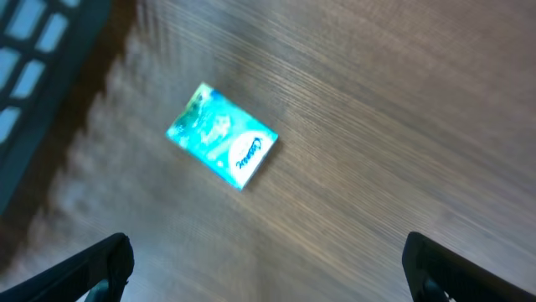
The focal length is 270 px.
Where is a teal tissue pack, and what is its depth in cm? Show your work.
Location: (222, 146)
Edge pixels: (185, 110), (261, 164)
Apparent size = √((261 - 185)² + (164 - 110)²) = 93 px
Actual size ≈ 7.2 cm
Depth = focal length × actual size / apparent size = 270 × 7.2 / 93 = 20.9 cm
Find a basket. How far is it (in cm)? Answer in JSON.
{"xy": [42, 50], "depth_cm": 18.7}
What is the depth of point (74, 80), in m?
0.24
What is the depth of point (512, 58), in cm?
23.6
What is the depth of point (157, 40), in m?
0.24
